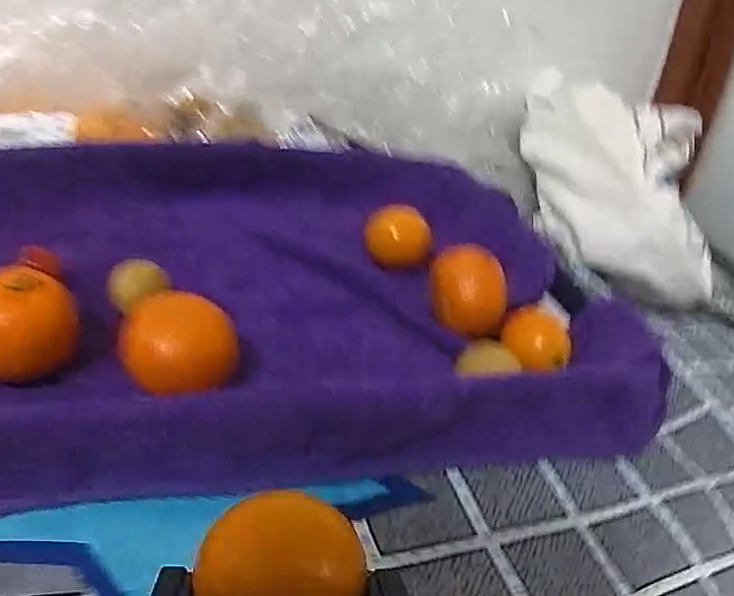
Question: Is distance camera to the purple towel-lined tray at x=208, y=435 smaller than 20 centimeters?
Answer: Yes

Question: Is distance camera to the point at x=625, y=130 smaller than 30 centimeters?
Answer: No

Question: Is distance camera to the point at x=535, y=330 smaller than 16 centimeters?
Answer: No

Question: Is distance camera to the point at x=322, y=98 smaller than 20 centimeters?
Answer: No

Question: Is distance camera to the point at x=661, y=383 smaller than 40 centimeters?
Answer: Yes

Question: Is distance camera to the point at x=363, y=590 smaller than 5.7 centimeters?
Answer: No

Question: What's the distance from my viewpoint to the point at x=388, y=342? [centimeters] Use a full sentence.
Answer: From the viewpoint of this photo, the point at x=388, y=342 is 27.0 centimeters away.

